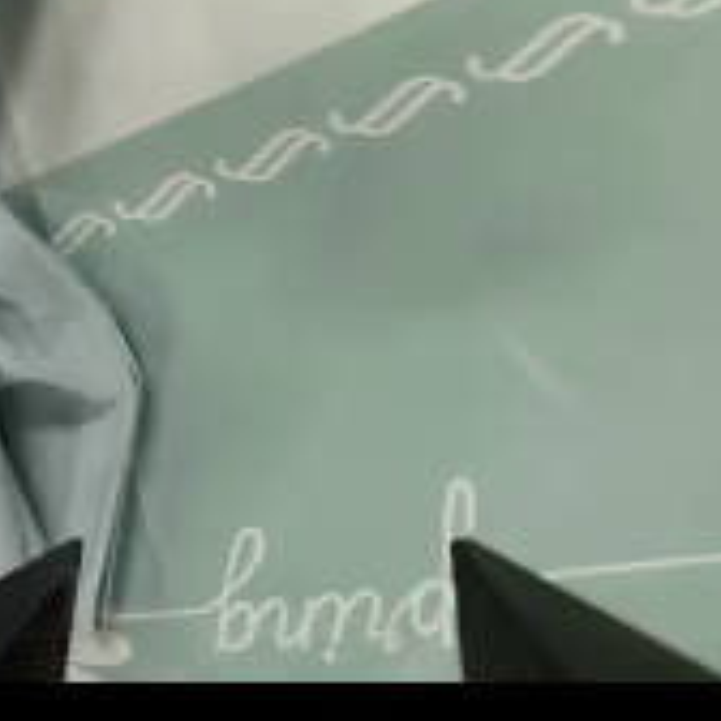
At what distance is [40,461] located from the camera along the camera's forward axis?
31.2 centimetres

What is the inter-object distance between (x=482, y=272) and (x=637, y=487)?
6.1cm

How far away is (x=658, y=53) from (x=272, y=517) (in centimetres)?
15.4

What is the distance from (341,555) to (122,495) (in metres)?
0.075

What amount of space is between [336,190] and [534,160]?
1.96 inches

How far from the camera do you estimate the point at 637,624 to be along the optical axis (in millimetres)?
244

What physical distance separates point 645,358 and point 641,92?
58mm

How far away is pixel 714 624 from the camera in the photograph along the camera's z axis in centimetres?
23.6

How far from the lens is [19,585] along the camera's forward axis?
0.529 feet

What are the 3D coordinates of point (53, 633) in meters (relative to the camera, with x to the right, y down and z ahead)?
(-0.054, 0.048, 0.169)

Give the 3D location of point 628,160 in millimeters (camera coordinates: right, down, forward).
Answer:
(57, -43, 220)

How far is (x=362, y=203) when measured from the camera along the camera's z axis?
0.247m

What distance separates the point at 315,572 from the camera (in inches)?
10.97

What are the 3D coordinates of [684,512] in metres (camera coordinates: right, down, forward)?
(0.073, 0.035, 0.232)

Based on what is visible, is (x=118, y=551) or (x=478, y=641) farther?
(x=118, y=551)

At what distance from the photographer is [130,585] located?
31.0 centimetres

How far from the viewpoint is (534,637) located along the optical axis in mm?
157

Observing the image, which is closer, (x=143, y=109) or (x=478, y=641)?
(x=478, y=641)

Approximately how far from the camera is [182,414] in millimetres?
285

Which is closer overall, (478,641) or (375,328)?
(478,641)

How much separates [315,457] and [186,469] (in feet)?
0.146
